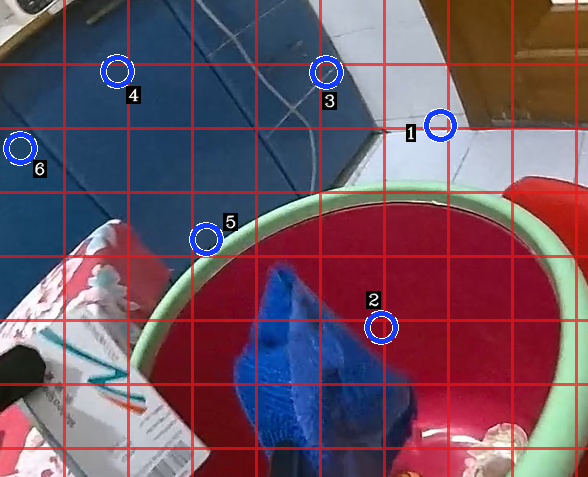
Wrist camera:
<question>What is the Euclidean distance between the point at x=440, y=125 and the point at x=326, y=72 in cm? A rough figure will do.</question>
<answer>As the crow flies, the point at x=440, y=125 to the point at x=326, y=72 is 35 centimeters.</answer>
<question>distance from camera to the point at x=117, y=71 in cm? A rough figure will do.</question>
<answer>The distance from the camera to the point at x=117, y=71 is 81 centimeters.</answer>
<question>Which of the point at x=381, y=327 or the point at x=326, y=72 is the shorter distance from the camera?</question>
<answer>Of the point at x=381, y=327 and the point at x=326, y=72, the one in front from the camera's view is the point at x=381, y=327.</answer>
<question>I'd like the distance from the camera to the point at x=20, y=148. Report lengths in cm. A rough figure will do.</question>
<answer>As far as I can tell, the point at x=20, y=148 is 69 centimeters from the camera.</answer>
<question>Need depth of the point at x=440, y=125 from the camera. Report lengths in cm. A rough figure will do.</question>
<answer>Along the camera's viewing axis, the point at x=440, y=125 is 128 centimeters out.</answer>
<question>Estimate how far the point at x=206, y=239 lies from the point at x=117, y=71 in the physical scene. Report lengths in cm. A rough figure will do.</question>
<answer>The direct distance between the point at x=117, y=71 and the point at x=206, y=239 works out to 40 centimeters.</answer>
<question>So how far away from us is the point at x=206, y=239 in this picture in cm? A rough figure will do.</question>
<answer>The range from the camera to the point at x=206, y=239 is 98 centimeters.</answer>
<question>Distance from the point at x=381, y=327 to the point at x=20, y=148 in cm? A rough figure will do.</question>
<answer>Between the point at x=20, y=148 and the point at x=381, y=327, the distance is 67 centimeters.</answer>
